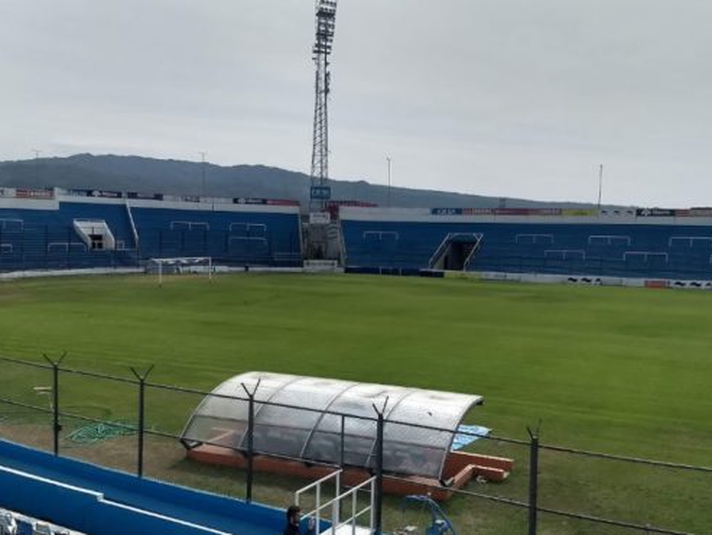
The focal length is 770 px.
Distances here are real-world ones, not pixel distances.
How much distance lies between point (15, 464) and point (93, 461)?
61.6 inches

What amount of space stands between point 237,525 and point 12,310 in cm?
2930

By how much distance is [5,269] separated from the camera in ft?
194

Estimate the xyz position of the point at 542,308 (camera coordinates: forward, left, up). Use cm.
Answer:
(4457, -1072, -237)

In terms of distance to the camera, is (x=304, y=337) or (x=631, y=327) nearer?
(x=304, y=337)

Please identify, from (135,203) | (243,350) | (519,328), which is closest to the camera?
(243,350)

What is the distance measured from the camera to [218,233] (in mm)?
78791

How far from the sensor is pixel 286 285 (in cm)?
5711

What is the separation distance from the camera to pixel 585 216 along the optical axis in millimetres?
78366

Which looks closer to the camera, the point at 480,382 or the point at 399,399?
the point at 399,399

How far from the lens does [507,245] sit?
78731 mm

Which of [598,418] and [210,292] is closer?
[598,418]

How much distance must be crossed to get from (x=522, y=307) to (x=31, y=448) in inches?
1356

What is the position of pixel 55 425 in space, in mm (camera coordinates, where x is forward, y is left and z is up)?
(13958, 5504, -2898)

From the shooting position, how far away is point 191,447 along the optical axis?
14853 mm

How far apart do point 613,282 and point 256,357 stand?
4902 cm

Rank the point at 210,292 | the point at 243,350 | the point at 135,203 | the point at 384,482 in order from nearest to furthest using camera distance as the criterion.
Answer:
the point at 384,482 < the point at 243,350 < the point at 210,292 < the point at 135,203

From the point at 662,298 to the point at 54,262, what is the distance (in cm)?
4746

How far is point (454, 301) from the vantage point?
48.0 metres

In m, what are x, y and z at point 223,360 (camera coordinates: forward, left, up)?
(24.85, 4.31, -3.02)

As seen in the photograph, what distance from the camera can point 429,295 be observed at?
52049 mm

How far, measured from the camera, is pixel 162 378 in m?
21.9

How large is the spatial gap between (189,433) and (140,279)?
4541 centimetres
